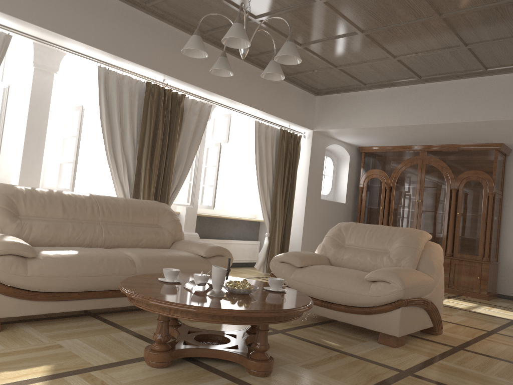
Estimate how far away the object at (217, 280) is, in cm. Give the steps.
Endpoints: (229, 258), (223, 296)
Actual size ≈ 21.8 cm
Size in the image = √((229 − 223)² + (296 − 258)²) = 38 px
Focal length ≈ 440 px
Distance from the camera = focal length × actual size / size in the image = 440 × 21.8 / 38 = 252.4 cm
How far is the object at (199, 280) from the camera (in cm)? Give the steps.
Endpoints: (185, 284), (211, 283)
Actual size ≈ 15.9 cm
Size in the image = √((211 − 185)² + (284 − 283)²) = 26 px
Distance from the camera = focal length × actual size / size in the image = 440 × 15.9 / 26 = 269.1 cm
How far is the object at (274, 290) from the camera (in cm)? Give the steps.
Endpoints: (263, 288), (286, 291)
Actual size ≈ 14.9 cm
Size in the image = √((286 − 263)² + (291 − 288)²) = 23 px
Distance from the camera = focal length × actual size / size in the image = 440 × 14.9 / 23 = 285.0 cm
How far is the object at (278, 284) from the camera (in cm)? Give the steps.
Endpoints: (268, 283), (287, 283)
Actual size ≈ 11.9 cm
Size in the image = 287 − 268 = 19 px
Distance from the camera = focal length × actual size / size in the image = 440 × 11.9 / 19 = 275.6 cm
